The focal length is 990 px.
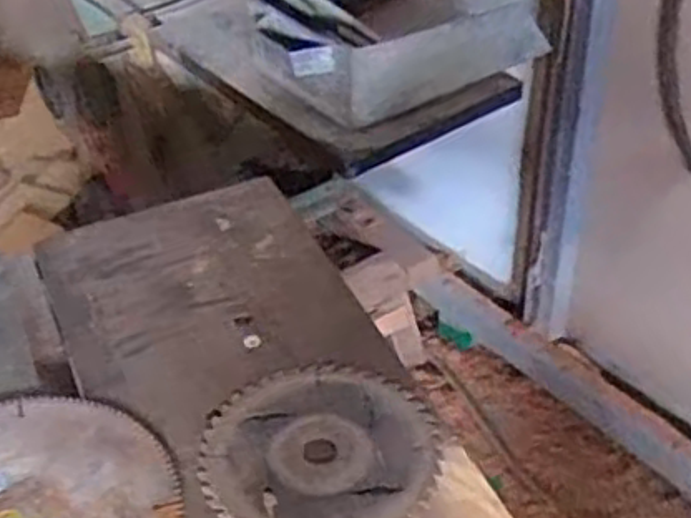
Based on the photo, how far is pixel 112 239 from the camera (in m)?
0.916

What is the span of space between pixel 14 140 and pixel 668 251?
1328 millimetres

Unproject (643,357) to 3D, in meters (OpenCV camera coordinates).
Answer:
(0.505, 0.169, 1.724)

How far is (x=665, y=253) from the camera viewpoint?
1697mm

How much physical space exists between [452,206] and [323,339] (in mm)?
896

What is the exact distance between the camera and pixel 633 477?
156.8 cm

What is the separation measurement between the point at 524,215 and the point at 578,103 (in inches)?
10.45

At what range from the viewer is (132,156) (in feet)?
6.169

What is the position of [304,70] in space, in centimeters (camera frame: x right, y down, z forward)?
(-4.8, -21.7, 116.4)

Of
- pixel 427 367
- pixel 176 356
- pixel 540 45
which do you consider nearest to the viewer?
pixel 176 356

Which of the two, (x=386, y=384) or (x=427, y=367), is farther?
(x=427, y=367)

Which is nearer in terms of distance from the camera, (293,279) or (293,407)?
(293,407)

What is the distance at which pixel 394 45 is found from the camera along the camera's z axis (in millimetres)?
1096

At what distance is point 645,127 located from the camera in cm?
137.0

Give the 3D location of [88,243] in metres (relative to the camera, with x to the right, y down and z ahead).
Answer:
(-0.239, -0.015, 0.913)

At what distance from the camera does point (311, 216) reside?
1.636 m

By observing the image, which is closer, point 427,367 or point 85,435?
point 85,435

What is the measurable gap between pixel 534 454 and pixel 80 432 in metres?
1.050

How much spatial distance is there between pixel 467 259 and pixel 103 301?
1082mm

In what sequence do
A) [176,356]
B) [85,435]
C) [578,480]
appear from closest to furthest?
[85,435]
[176,356]
[578,480]

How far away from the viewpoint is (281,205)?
3.135ft

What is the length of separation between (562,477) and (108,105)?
1034 millimetres

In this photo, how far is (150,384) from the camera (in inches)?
30.28
